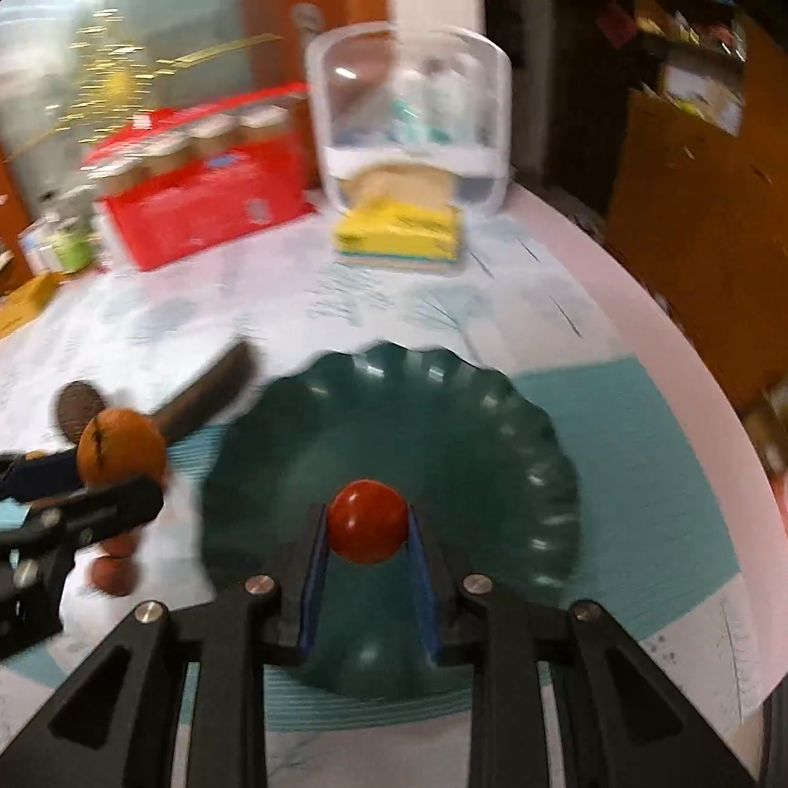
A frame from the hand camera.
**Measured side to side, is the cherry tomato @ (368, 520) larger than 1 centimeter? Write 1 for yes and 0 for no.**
1

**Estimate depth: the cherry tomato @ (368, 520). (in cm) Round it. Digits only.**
11

